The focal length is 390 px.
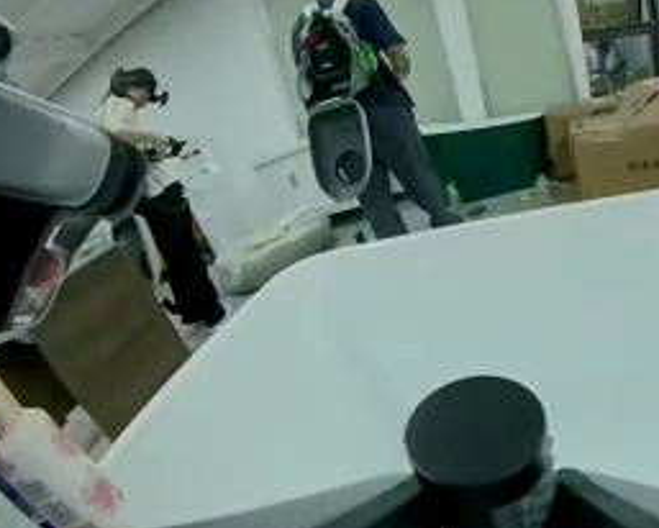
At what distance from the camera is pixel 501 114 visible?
3149 millimetres

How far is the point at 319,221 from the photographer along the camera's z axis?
317.3 cm

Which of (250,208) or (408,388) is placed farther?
(250,208)

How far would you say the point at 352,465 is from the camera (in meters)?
0.747

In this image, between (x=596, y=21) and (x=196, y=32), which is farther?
(x=196, y=32)

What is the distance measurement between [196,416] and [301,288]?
0.359m

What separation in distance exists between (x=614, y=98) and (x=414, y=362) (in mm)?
2603

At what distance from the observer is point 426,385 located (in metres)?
0.848

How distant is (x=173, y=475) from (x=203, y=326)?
6.809 feet

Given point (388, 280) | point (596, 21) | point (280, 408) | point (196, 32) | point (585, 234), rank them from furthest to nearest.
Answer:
point (196, 32) > point (596, 21) > point (388, 280) > point (280, 408) > point (585, 234)

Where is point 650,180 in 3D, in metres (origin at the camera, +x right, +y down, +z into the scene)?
(1.705, -0.517, 1.610)

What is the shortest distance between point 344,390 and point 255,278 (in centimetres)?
211.0

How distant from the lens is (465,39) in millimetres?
2947

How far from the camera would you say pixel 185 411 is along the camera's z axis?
647 mm

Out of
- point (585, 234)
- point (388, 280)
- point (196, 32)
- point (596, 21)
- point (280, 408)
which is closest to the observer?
point (585, 234)

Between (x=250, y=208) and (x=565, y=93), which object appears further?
(x=250, y=208)

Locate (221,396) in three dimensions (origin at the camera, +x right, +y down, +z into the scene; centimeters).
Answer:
(-19.5, 22.2, 69.5)

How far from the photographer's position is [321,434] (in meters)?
0.748

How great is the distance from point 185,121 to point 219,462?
4.406 m

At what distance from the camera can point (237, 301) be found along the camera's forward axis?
2832mm

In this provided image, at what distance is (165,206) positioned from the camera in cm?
233.3

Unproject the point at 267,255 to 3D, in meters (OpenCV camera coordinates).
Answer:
(-0.430, -0.063, 2.882)

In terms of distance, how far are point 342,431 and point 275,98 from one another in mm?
3672
